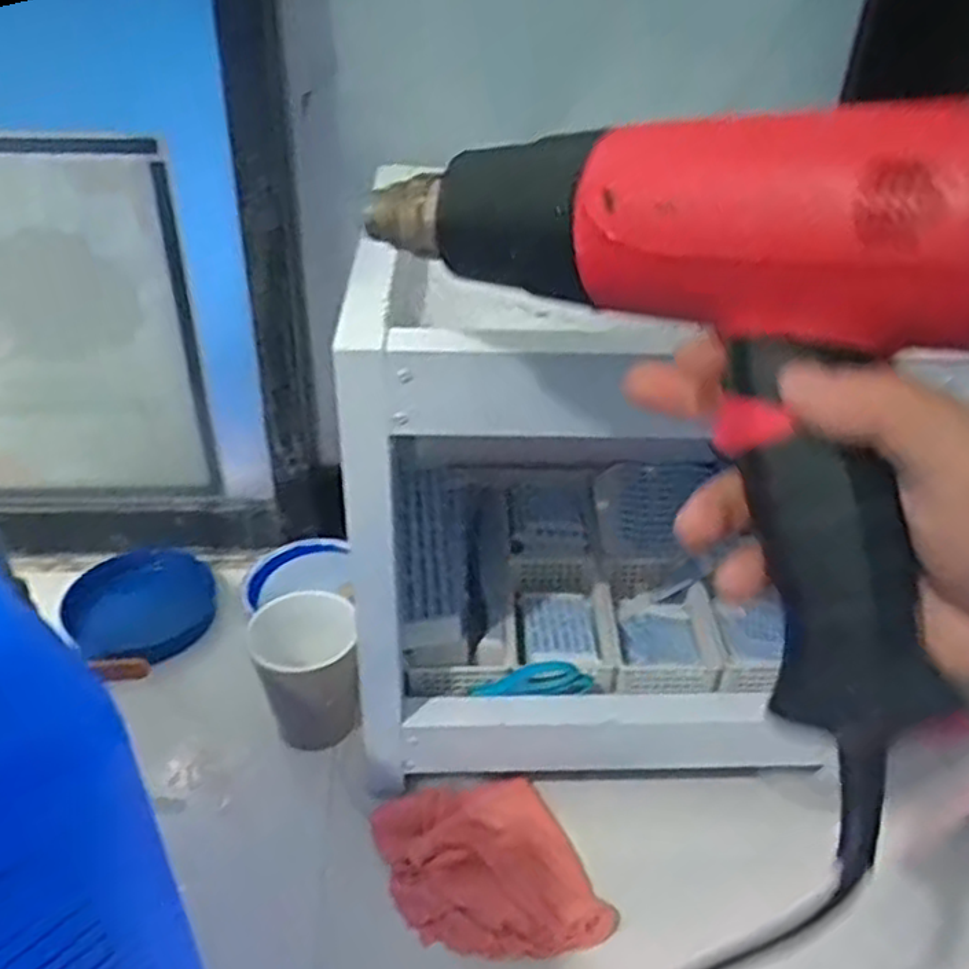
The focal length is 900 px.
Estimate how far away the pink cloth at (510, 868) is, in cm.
60.0
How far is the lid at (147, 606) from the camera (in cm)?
78.4
